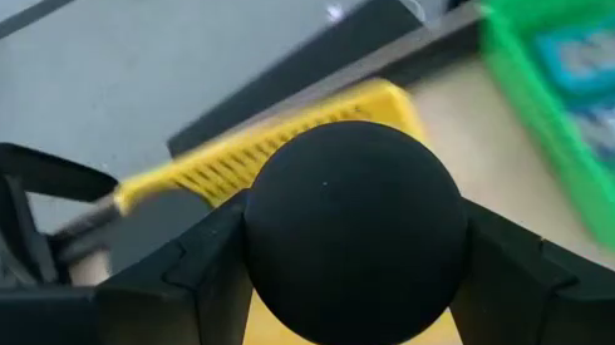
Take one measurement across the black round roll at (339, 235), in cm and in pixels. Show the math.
Real span ≈ 4.4 cm
Opposite edges: (246, 235), (466, 235)
Span in the image = 466 - 246 = 220 px
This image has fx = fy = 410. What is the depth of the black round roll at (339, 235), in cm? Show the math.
Distance = focal length * real span / span in the image = 410 * 4.4 / 220 = 8.2 cm
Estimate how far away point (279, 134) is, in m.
0.200
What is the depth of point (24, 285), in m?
0.223
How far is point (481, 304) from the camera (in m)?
0.078
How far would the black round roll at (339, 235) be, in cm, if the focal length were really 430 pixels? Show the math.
Distance = focal length * real span / span in the image = 430 * 4.4 / 220 = 8.6 cm
